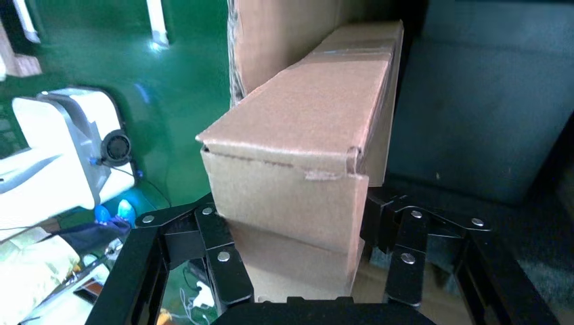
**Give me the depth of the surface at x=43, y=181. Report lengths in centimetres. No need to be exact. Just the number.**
141

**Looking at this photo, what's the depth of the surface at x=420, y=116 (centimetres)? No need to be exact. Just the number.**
37

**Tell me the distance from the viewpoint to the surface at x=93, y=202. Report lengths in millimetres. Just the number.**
1642

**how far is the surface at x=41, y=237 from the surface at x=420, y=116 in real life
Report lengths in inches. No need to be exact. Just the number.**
76

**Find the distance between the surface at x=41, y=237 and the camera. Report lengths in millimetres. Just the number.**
1535

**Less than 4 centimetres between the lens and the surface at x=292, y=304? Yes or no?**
no

